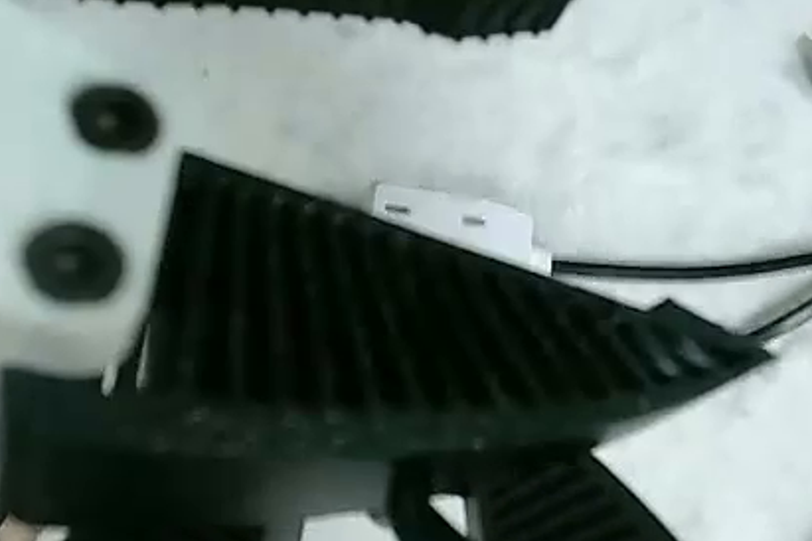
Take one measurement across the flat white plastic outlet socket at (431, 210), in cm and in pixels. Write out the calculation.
Real size: about 4.9 cm
Endpoints: (375, 193), (531, 241)
Size in pixels = sqrt((531 - 375)^2 + (241 - 193)^2) = 163 px
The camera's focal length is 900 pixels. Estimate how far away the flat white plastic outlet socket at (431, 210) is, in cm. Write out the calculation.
Distance from the camera = focal length * real size / size in pixels = 900 * 4.9 / 163 = 27.1 cm
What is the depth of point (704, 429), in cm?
25.6
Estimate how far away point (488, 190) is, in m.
0.276
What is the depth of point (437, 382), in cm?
7.9
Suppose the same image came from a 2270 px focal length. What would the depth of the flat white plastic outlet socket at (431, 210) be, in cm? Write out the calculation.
Distance from the camera = focal length * real size / size in pixels = 2270 * 4.9 / 163 = 68.2 cm
